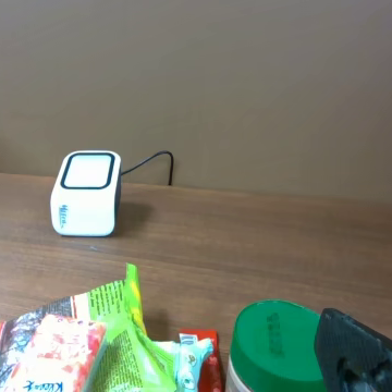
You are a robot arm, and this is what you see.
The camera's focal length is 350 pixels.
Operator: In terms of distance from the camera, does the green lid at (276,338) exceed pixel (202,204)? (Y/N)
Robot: N
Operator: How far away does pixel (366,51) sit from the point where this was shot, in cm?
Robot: 52.5 cm
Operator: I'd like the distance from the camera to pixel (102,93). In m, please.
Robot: 0.589 m
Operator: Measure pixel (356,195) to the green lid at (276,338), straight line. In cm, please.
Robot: 45.0 cm
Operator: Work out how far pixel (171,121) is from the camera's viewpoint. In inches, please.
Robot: 23.5 in
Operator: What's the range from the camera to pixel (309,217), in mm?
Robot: 562 mm
